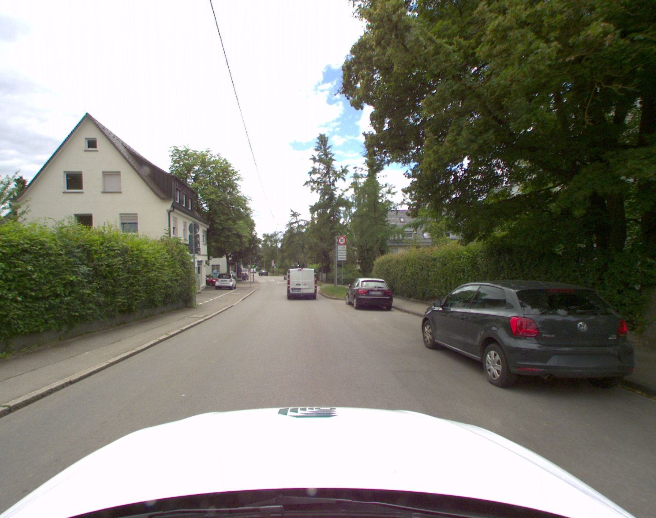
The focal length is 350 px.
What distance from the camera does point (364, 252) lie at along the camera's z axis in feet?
143

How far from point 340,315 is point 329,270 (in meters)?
42.4

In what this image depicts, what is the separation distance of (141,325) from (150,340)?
2.52 metres

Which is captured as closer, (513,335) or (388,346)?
(513,335)

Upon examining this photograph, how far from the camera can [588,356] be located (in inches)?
180

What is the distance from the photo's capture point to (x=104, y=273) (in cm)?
901

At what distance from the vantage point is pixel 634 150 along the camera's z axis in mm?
5672

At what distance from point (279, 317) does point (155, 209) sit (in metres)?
15.1

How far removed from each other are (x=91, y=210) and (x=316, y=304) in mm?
16361

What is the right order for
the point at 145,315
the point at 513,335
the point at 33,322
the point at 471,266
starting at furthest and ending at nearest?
the point at 471,266 → the point at 145,315 → the point at 33,322 → the point at 513,335

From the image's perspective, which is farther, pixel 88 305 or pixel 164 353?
pixel 88 305

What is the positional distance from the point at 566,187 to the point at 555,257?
313 cm

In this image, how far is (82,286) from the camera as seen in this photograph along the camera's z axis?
27.2 feet

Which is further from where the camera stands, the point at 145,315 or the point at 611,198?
the point at 145,315

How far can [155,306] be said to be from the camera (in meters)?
12.9

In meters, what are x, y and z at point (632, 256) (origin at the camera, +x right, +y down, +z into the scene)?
(5.73, -0.02, 7.17)

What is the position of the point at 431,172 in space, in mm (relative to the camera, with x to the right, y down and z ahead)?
(1795, -1492, 6465)

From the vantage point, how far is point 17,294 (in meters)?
6.20

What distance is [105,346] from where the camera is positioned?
7.45 meters

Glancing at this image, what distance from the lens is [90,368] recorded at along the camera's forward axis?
18.6 ft

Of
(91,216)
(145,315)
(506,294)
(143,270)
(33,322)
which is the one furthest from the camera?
(91,216)

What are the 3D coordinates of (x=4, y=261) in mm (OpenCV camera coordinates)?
(-5905, 46, 6048)

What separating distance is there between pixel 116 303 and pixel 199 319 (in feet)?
9.91
